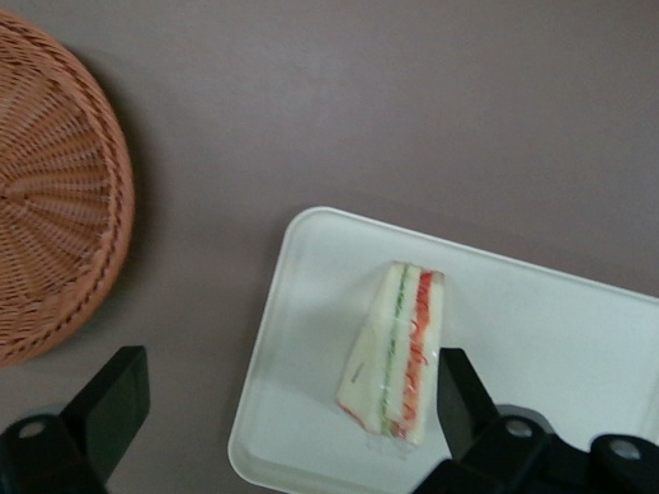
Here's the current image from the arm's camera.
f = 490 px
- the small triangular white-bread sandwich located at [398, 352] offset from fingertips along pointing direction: 202 mm
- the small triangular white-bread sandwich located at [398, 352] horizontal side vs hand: right
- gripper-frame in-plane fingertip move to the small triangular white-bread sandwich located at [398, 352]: 63 mm right, 103 mm down
